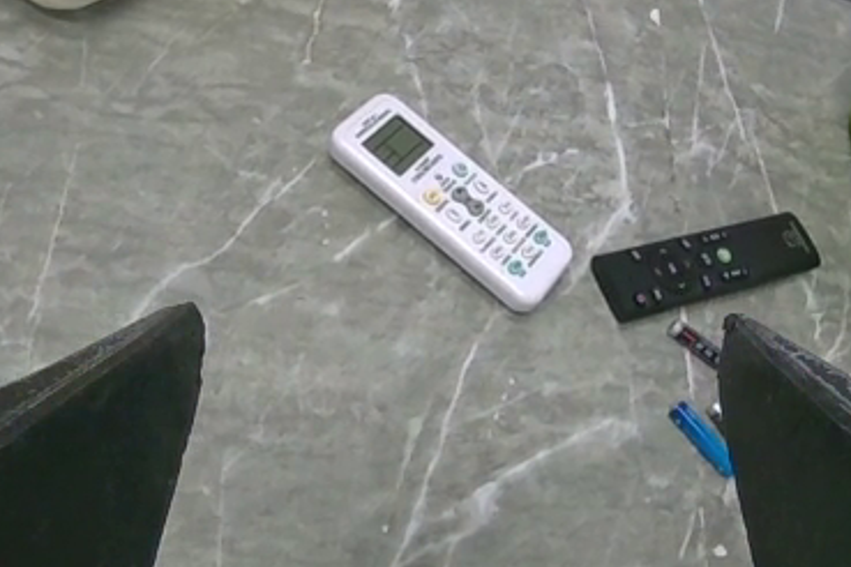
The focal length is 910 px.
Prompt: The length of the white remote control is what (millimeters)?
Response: 132 millimeters.

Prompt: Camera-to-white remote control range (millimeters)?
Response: 447 millimeters.

